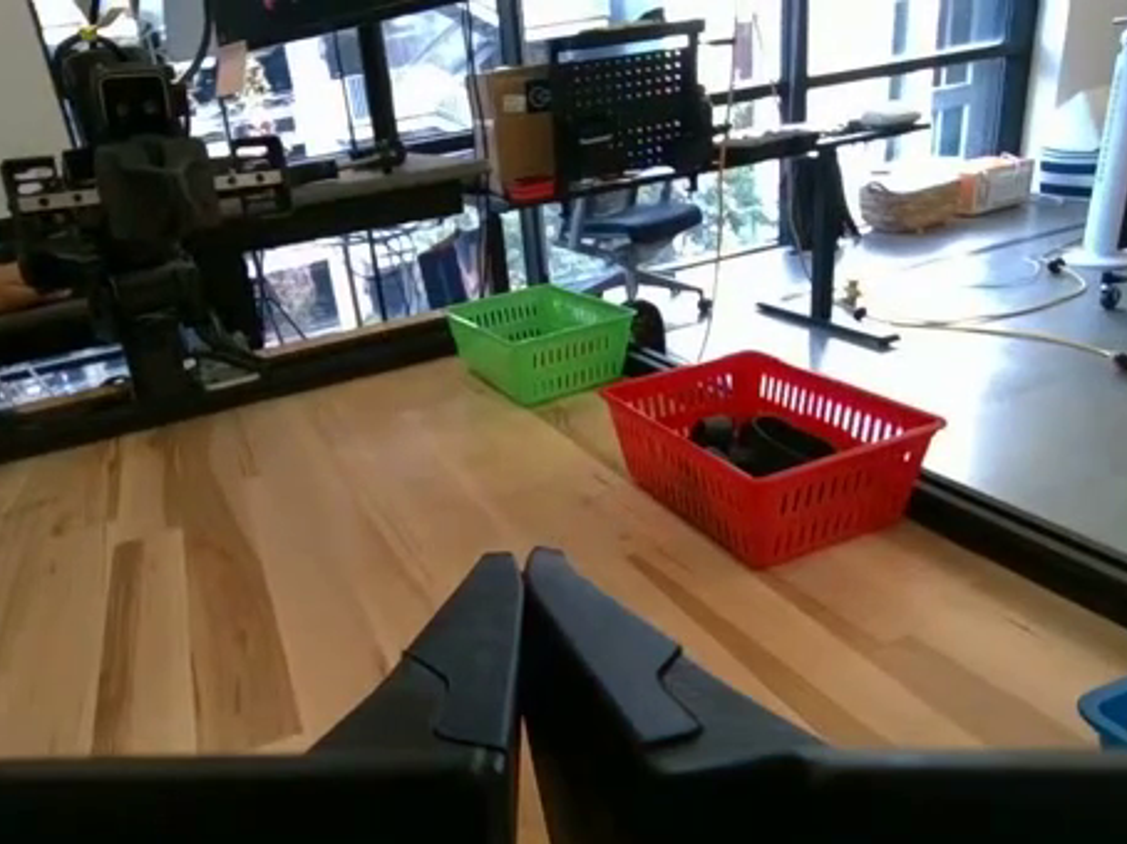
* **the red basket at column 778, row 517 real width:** 16.1 cm
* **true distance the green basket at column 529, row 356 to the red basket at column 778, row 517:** 27.0 cm
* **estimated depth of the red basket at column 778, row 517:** 37.5 cm
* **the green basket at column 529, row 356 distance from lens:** 60.7 cm
